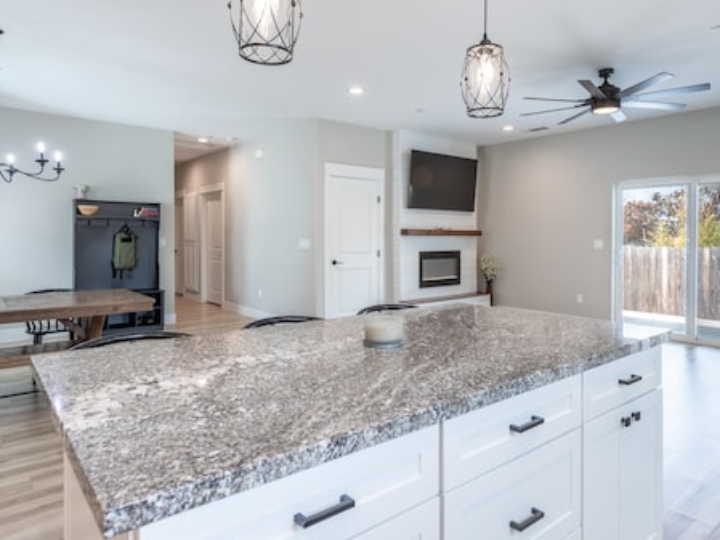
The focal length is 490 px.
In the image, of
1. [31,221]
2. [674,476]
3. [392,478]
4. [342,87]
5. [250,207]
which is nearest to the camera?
[392,478]

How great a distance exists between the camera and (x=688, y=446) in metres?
2.93

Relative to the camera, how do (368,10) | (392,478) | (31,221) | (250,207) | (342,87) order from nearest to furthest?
(392,478) < (368,10) < (342,87) < (31,221) < (250,207)

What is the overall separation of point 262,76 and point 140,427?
4.00 meters

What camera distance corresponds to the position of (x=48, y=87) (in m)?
4.86

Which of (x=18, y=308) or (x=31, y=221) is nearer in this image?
(x=18, y=308)

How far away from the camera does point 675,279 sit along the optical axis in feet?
19.0

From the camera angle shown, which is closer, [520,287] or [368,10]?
[368,10]

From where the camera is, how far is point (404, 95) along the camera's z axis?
4976 millimetres

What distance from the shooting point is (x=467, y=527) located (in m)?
1.20

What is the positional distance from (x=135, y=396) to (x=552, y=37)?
138 inches

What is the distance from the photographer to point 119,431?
1.01m

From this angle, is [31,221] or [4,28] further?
[31,221]

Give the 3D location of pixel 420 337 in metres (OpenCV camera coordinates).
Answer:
(0.24, 0.25, 1.88)

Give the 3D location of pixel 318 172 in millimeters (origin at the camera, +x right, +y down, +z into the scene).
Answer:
(-503, -1228, 6096)

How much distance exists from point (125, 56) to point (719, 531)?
15.8ft

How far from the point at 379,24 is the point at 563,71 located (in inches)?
73.2

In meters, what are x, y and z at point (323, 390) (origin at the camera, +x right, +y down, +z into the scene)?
(-0.09, 0.29, 1.24)

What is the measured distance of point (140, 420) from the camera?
1.07 m

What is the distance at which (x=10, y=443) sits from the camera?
3.25 meters

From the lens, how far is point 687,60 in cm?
381

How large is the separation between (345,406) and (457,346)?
0.69 meters

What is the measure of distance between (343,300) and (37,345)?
330 centimetres
